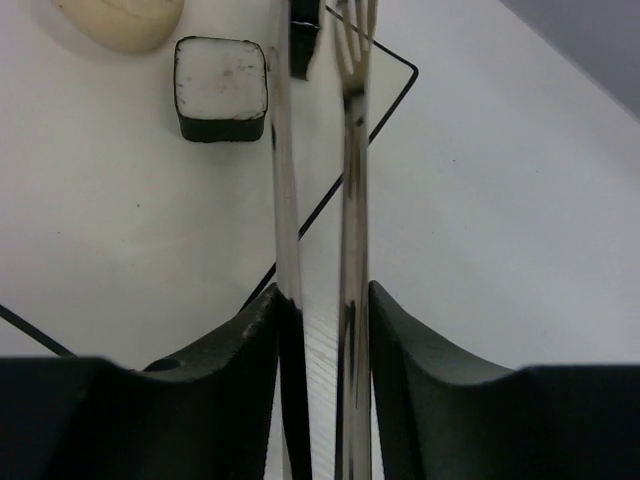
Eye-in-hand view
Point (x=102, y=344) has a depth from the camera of 16.4 centimetres.
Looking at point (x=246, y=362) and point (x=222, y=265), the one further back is point (x=222, y=265).
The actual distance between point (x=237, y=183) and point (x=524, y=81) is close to 22.2 centimetres.
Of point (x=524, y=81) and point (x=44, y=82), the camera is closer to point (x=44, y=82).
